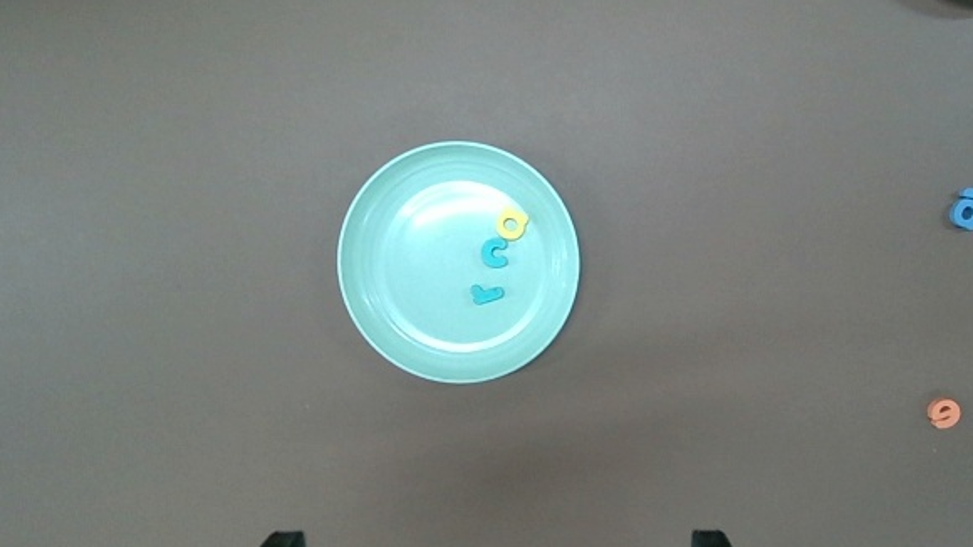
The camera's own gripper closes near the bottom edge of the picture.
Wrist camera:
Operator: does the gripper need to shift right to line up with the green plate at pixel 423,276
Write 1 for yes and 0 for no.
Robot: 0
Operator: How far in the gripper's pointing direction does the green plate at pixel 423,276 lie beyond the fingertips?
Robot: 39.3 cm
